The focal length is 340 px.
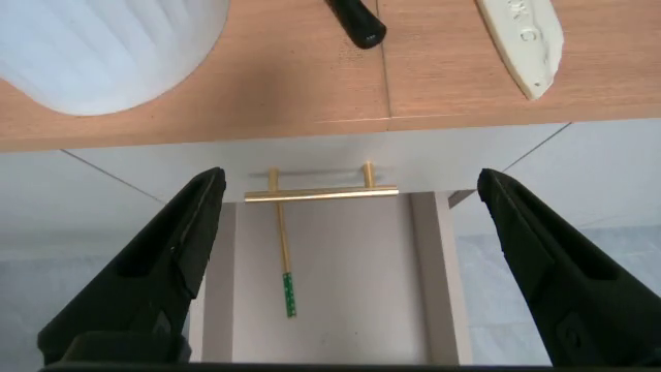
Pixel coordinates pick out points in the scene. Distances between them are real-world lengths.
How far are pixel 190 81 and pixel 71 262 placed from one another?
3.464 feet

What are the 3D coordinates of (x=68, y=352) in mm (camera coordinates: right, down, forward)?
(-44, 28, 56)

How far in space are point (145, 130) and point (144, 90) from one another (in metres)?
0.028

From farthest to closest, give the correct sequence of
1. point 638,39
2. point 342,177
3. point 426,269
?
1. point 426,269
2. point 342,177
3. point 638,39

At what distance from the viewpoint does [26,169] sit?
11.32 inches

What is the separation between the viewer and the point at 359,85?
0.241 m

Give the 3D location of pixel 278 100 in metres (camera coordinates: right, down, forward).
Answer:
(-0.035, -0.058, 0.235)

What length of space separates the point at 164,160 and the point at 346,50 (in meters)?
0.180

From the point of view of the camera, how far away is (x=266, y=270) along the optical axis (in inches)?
23.20

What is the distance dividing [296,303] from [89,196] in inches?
13.69

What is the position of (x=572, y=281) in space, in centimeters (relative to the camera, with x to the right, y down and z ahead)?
(5.6, 2.2, 7.6)

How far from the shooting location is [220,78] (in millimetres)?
239

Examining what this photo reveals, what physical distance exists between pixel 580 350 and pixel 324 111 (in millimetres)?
191

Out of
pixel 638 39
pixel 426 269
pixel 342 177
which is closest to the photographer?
pixel 638 39

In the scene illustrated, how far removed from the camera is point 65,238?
0.585 meters

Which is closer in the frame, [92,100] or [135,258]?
[135,258]

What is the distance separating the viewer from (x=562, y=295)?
80 mm

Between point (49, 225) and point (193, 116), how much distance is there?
416 millimetres

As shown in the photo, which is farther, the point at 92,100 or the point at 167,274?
the point at 92,100

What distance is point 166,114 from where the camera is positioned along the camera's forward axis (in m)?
0.228

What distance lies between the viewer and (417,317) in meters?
0.562

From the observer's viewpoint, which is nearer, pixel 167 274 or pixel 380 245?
pixel 167 274

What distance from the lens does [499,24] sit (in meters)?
0.244
